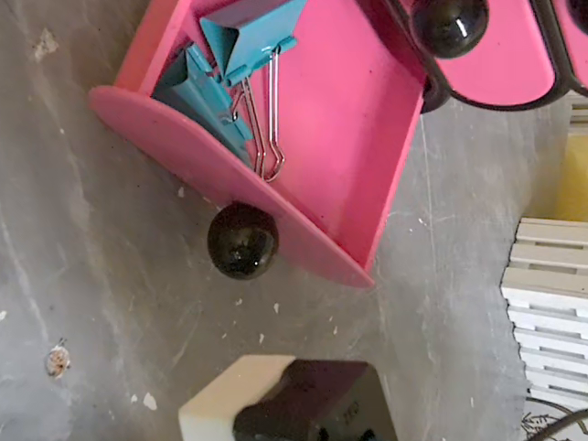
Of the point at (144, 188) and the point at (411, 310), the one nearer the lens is the point at (144, 188).
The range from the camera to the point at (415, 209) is 18.2in.
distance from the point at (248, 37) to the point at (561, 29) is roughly 5.2in
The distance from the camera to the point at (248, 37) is 9.6in.
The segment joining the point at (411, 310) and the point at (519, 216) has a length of 10.9in.
